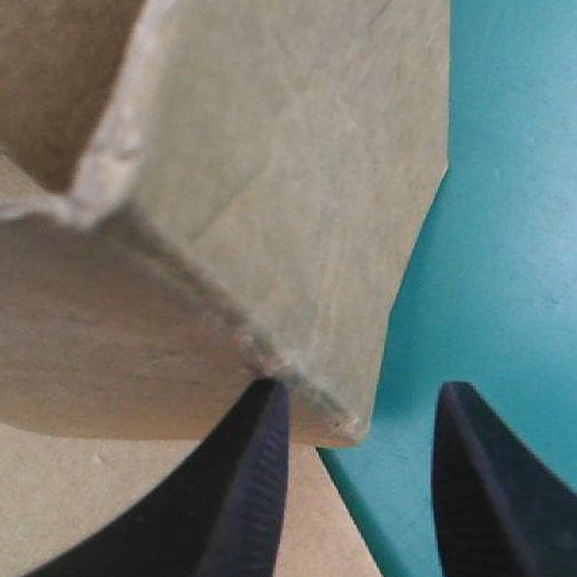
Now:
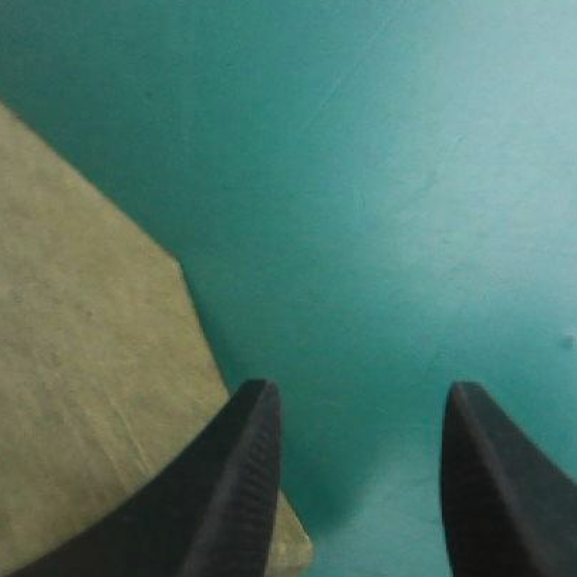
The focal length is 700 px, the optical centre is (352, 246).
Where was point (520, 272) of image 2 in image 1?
out of view
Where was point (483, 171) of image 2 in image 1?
out of view
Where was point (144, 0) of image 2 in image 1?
out of view
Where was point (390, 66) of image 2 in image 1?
out of view
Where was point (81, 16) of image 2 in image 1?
out of view
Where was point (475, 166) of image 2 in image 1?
out of view
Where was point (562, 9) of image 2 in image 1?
out of view
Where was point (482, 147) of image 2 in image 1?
out of view
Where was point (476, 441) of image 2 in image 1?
on the gripper
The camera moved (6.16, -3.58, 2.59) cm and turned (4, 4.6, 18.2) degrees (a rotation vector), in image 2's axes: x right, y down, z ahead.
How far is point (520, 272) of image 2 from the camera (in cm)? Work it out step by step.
Same point in image 1: out of view, so can't triangulate
Depth: about 20.7 cm
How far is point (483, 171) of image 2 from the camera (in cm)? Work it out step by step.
Same point in image 1: out of view, so can't triangulate
Depth: about 21.3 cm
